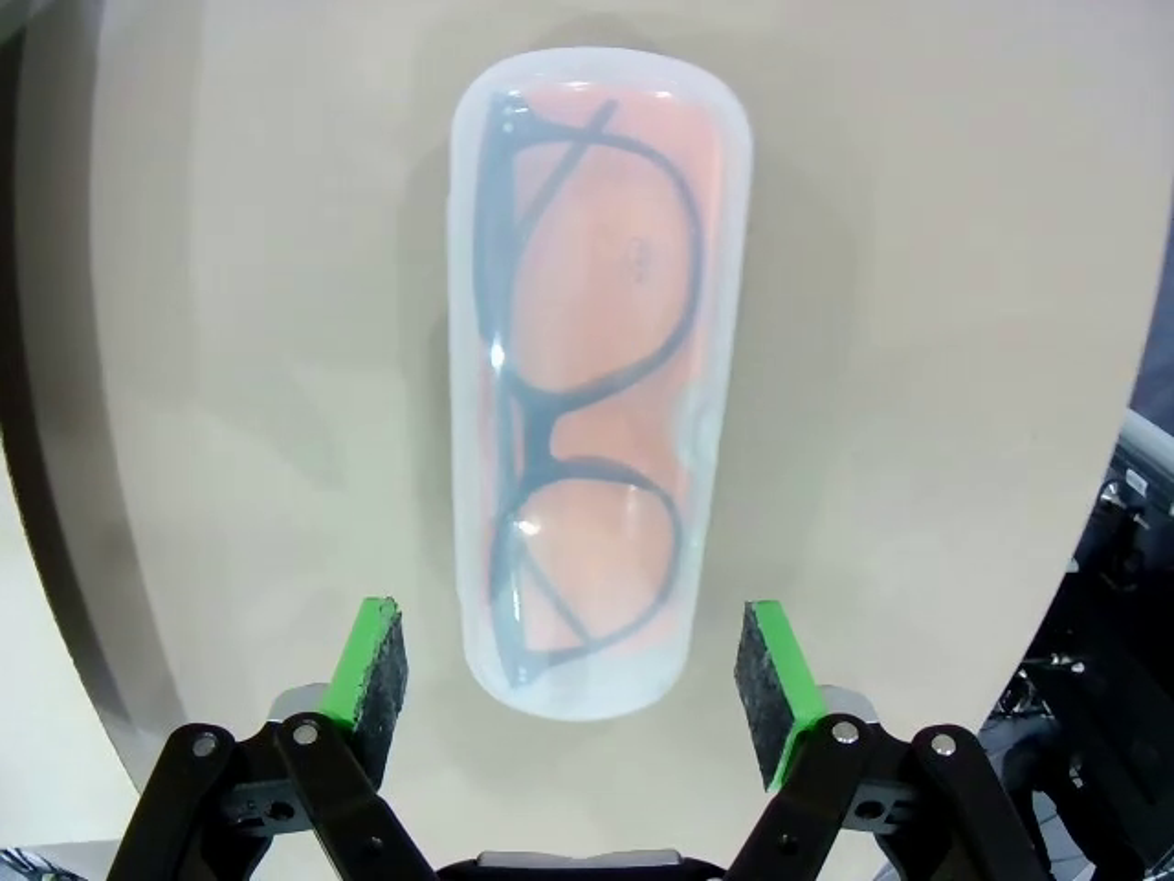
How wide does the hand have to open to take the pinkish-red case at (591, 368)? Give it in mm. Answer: 68 mm
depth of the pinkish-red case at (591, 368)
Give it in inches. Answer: 5.9 in
